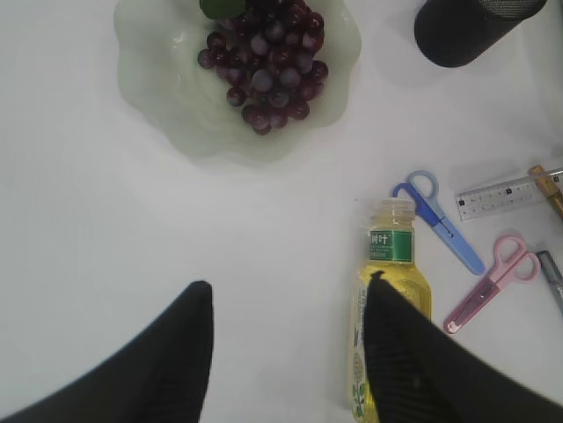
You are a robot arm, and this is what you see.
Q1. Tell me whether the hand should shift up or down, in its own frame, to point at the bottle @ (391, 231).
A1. down

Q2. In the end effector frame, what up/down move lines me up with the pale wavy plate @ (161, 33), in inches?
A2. up by 2.7

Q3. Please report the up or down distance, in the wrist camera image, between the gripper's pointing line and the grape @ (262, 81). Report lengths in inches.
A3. up by 1.2

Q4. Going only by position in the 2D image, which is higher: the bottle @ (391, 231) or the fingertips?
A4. the bottle @ (391, 231)

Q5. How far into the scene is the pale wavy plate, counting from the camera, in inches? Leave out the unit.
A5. 16.5

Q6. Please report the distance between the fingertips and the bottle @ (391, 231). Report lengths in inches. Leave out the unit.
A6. 11.4

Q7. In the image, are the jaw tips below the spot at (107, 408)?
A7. no

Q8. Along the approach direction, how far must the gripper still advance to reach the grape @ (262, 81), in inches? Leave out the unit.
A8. 11.2

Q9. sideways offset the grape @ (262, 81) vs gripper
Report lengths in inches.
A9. left by 0.8

